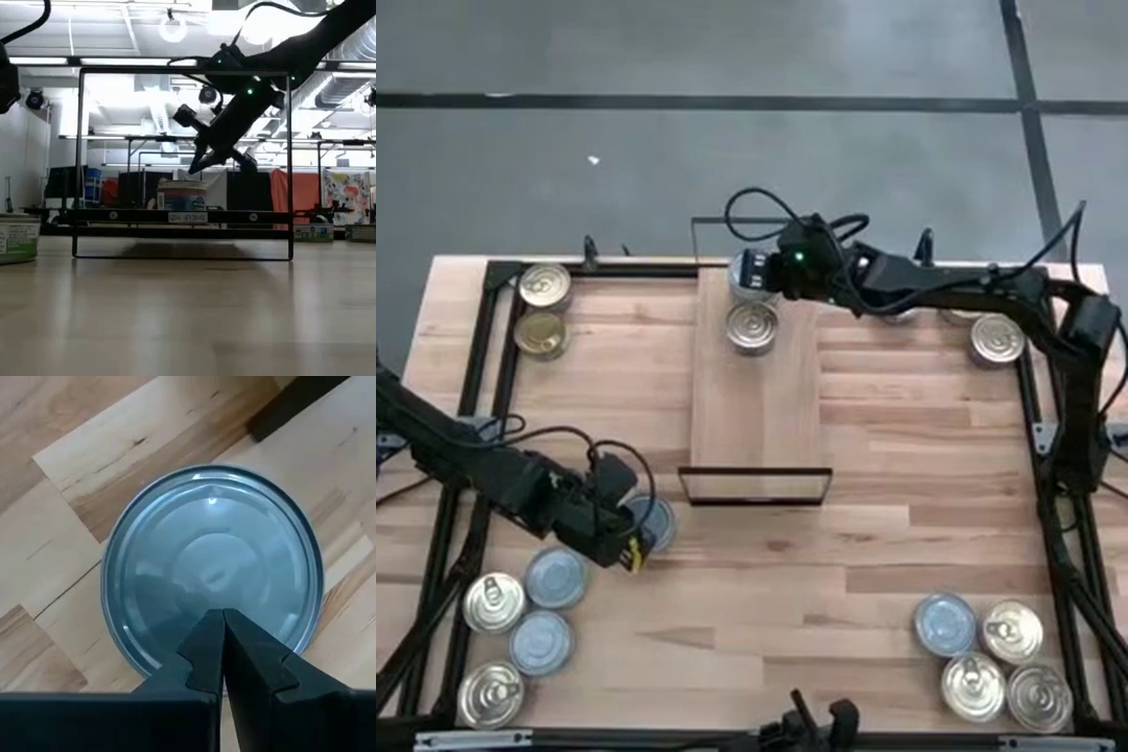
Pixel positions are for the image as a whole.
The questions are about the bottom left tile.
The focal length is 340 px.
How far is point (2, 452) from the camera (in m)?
0.13
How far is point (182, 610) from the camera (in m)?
0.13
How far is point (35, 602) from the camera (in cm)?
13.6
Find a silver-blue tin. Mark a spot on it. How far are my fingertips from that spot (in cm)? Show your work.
Where the fingertips would meet: at (225, 626), depth: about 11.0 cm
Silver-blue tin: at (211, 574), depth: about 13.3 cm
Forward = object depth - fingertip depth = 13.3 - 11.0 = 2.3 cm
Right of the fingertips: about -0.3 cm
Down from the fingertips: about -1.6 cm
Total distance = sqrt(forward^2 + right^2 + down^2) = sqrt(2.3^2 + (-0.3)^2 + (-1.6)^2) = 2.8 cm
